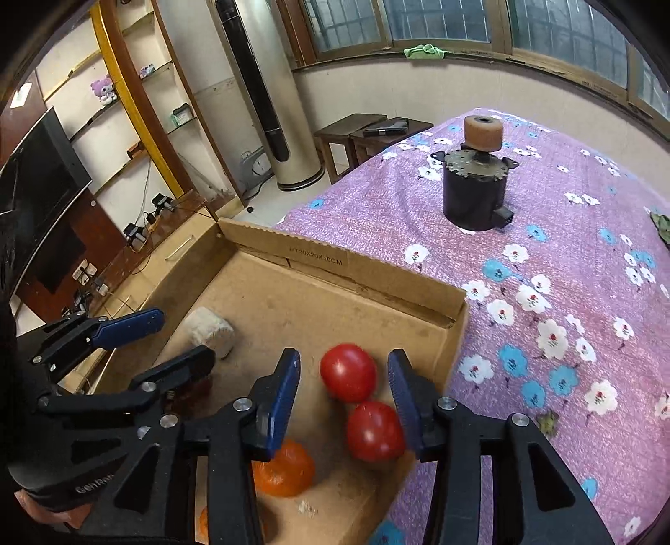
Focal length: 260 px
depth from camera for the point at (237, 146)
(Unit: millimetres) 1598
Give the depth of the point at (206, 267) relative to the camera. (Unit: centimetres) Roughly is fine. 20
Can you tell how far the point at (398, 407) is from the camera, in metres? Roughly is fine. 0.10
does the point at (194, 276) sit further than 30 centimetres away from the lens No
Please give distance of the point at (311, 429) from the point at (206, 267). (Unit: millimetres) 158
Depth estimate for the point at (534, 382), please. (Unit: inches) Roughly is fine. 5
